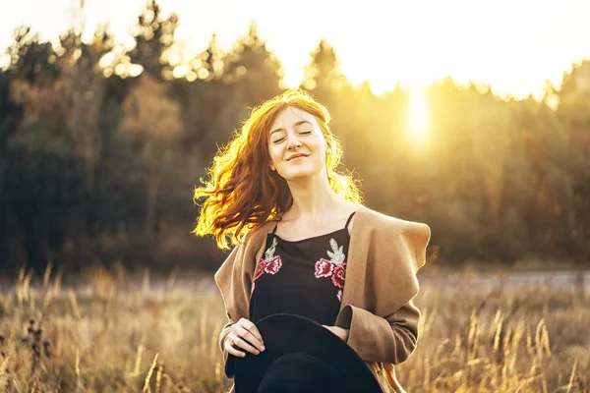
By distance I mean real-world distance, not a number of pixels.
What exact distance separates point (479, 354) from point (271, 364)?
3.14 m

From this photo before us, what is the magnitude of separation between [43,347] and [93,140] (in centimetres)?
1812

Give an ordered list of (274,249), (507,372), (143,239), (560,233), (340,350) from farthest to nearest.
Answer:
(143,239)
(560,233)
(507,372)
(274,249)
(340,350)

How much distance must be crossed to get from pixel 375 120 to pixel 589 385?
19.9m

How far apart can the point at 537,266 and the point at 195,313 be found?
11954mm

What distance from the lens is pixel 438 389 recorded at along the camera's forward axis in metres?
4.30

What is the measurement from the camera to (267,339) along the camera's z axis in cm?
226

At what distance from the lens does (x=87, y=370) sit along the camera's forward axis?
481 centimetres

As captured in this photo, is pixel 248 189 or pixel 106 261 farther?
pixel 106 261

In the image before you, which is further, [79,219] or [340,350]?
[79,219]

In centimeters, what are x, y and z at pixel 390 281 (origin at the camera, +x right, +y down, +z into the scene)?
(32, 28, 241)

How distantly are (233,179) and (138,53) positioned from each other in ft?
98.5

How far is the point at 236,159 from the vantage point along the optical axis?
298cm

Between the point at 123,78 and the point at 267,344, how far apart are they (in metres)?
29.0

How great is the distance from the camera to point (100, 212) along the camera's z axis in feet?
72.3

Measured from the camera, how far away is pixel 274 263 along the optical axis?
2598mm

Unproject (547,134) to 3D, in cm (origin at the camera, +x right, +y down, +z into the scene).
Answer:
(694, -172, 2009)

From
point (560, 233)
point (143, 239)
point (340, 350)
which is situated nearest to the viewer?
point (340, 350)

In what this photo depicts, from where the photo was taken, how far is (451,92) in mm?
23859

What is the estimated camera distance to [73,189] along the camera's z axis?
69.4ft

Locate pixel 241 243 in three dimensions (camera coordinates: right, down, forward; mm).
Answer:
(-208, 182, 2840)

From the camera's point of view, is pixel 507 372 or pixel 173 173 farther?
pixel 173 173

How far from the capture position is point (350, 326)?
2281 mm
